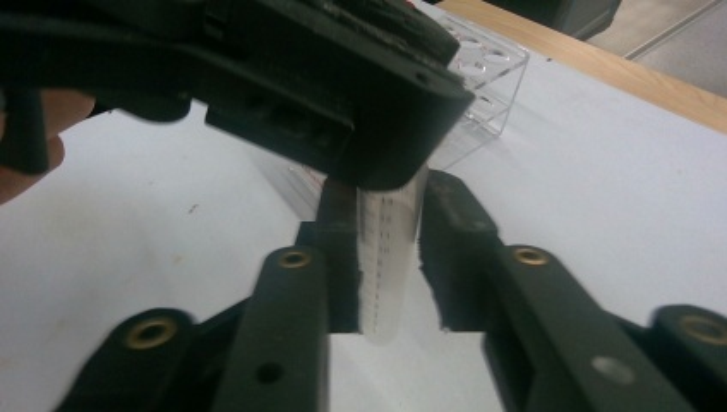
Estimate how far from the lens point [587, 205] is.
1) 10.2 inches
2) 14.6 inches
1) 10.2 inches
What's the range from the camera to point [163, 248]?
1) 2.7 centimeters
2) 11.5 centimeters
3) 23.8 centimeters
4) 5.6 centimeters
3) 23.8 centimeters
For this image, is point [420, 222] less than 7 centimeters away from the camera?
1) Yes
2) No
2) No
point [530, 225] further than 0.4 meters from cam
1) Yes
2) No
2) No
